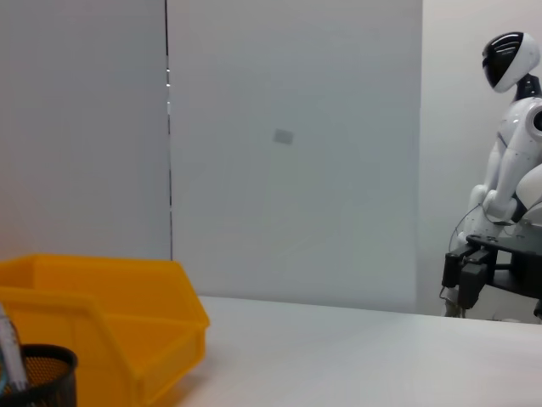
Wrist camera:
how far away is the spot at (96, 270) from the spot at (19, 294)
Give it in inches. Just the number. 4.9
how far away is the spot at (474, 132) from the spot at (211, 303)
Give it in inches. Just the number. 69.2
how far away is the spot at (203, 42) from the spot at (447, 359)
Give it in inches. Just the number. 22.8
